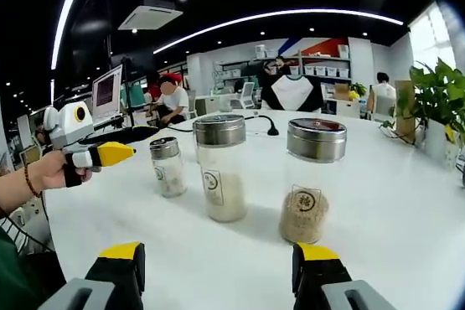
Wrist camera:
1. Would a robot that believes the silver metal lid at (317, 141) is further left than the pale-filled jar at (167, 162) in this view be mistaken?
yes
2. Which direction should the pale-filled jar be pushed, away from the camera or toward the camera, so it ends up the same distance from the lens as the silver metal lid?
toward the camera
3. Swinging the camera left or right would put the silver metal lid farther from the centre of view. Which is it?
left
